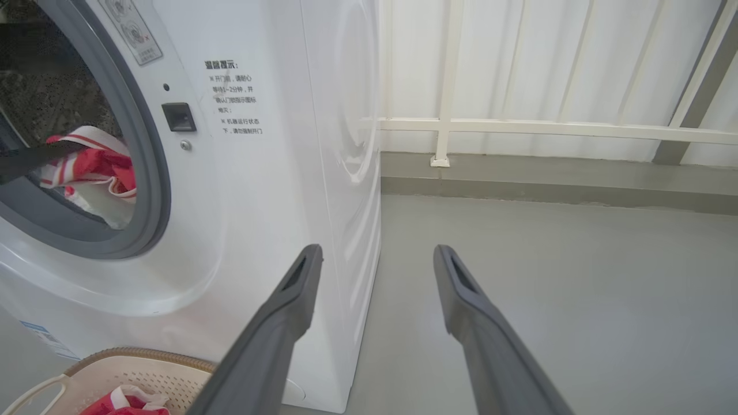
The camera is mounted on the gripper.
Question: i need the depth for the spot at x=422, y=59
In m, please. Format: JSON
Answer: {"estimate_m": 1.013}

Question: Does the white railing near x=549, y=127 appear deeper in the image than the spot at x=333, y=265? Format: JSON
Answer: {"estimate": true}

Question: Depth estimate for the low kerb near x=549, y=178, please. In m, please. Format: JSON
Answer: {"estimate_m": 1.039}

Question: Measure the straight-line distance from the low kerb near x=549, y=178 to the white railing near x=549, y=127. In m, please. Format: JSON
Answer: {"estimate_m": 0.189}

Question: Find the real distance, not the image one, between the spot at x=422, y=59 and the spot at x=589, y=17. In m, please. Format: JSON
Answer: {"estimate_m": 0.525}

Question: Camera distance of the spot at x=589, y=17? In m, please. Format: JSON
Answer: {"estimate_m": 0.832}

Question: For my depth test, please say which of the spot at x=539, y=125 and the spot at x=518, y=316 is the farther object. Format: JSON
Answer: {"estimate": "spot at x=539, y=125"}

